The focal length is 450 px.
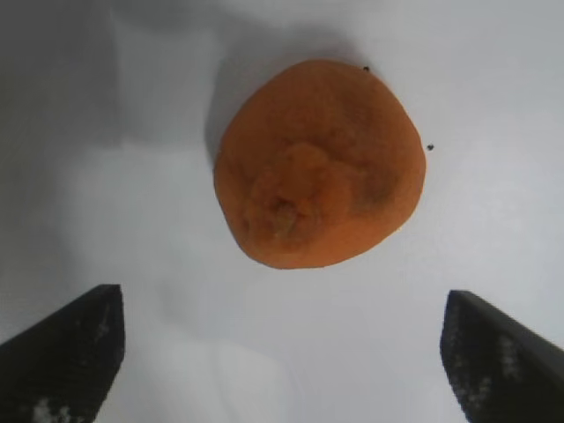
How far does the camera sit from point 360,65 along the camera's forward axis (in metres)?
0.19

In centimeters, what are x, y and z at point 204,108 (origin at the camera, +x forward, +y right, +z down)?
(20.3, -3.6, -4.2)

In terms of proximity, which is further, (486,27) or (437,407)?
(437,407)

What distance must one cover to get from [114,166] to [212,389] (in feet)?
0.42

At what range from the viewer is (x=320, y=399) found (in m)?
0.24

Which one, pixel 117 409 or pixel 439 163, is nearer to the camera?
pixel 439 163

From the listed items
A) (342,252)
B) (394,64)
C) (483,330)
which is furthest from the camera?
(394,64)

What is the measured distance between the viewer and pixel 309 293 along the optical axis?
0.727 feet

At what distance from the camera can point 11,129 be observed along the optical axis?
217 millimetres

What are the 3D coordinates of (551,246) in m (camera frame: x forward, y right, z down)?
(0.201, 0.117, 0.020)

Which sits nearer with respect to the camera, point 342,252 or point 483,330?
point 483,330

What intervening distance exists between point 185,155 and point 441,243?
12.5cm

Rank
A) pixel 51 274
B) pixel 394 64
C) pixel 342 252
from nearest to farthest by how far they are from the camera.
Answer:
pixel 342 252 → pixel 394 64 → pixel 51 274

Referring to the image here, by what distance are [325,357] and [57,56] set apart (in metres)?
0.19

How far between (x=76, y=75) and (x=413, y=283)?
18.2 centimetres

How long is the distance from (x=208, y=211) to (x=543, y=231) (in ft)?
0.49

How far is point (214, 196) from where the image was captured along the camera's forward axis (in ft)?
0.70

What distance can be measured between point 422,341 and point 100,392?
0.16m

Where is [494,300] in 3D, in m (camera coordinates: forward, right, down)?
(0.211, 0.097, 0.046)

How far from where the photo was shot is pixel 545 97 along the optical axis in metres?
0.18

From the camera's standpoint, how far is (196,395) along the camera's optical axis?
24.7cm

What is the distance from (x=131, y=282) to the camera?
232mm

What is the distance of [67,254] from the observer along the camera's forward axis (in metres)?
0.23
